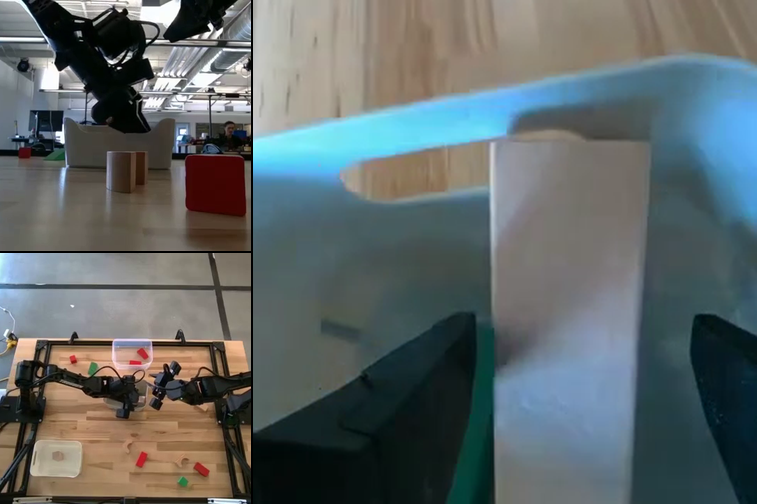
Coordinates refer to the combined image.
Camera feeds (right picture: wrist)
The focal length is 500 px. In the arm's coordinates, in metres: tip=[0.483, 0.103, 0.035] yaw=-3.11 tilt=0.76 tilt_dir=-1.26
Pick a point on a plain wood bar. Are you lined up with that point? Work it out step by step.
Plain wood bar: at (569, 325)
Going straight down, the gripper lands at: (593, 338)
Offset right in the picture ~ -0.002 m
Offset up in the picture ~ 0.001 m
Picture right, in the arm's axes = (cos(yaw), sin(yaw)) = (cos(-3.11), sin(-3.11)) = (-1.000, -0.032)
Picture up, in the arm's axes = (-sin(yaw), cos(yaw)) = (0.032, -1.000)
Move = offset right * picture right + offset up * picture up = -0.002 * (-1.000, -0.032) + 0.001 * (0.032, -1.000) = (0.002, -0.001) m
Goal = tip + move = (0.483, 0.103) + (0.002, -0.001) = (0.485, 0.102) m
Length of the move = sqrt(0.002**2 + (-0.001)**2) = 0.002 m
Lined up (within 0.02 m)? 0.002 < 0.02, so yes
